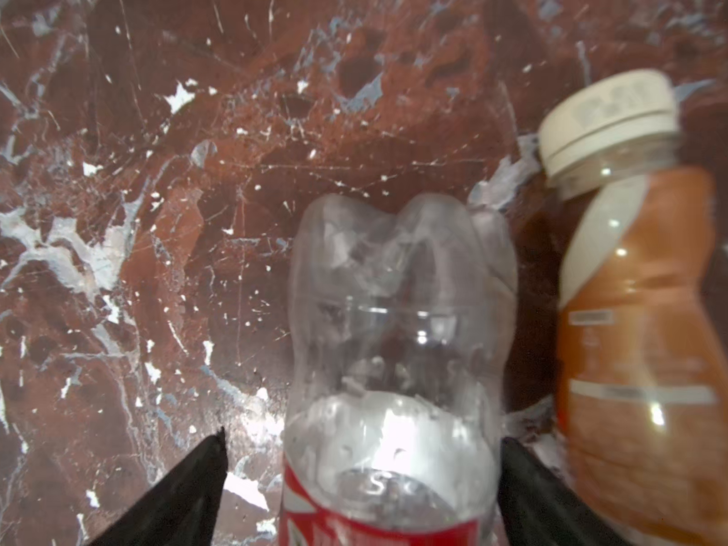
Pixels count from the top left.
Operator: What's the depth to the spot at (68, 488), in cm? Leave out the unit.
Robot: 14.1
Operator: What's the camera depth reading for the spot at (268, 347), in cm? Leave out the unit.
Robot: 12.9
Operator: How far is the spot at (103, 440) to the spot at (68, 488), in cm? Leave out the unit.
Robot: 3.1
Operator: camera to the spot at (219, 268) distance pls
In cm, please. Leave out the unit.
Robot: 12.9
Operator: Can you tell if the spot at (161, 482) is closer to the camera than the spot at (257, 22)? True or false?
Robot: True.
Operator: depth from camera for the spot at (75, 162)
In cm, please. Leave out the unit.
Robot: 13.1
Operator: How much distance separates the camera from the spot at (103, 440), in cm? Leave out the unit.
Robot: 13.8
